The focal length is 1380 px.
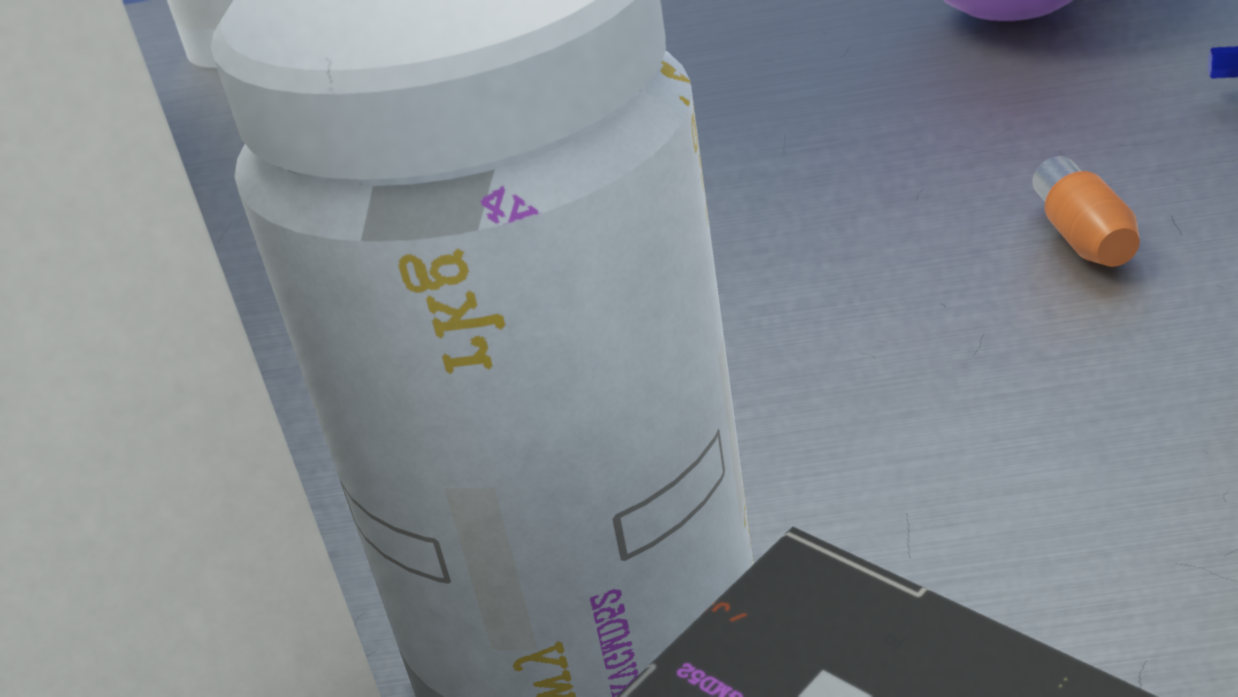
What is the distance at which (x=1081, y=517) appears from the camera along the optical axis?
256 mm

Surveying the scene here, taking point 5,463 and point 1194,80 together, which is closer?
point 5,463

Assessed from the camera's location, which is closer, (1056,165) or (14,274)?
(14,274)

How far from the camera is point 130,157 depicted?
0.402 ft

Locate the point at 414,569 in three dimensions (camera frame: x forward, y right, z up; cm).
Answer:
(20.1, -3.0, -3.2)

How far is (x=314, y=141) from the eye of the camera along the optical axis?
162 mm

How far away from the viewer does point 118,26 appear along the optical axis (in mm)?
117

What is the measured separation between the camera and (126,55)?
11.8 cm

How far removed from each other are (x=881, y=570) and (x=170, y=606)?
0.251ft

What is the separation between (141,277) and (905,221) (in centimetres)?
25.1

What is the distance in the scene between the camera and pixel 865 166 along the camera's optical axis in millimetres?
374

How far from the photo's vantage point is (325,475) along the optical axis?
0.984ft

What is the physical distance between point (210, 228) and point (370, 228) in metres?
0.255

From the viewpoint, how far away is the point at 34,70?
0.115 m

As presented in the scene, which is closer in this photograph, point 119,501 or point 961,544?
point 119,501

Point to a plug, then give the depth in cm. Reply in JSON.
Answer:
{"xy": [1087, 212], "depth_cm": 31.4}

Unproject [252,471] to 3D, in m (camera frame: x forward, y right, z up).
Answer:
(0.143, -0.038, -0.013)
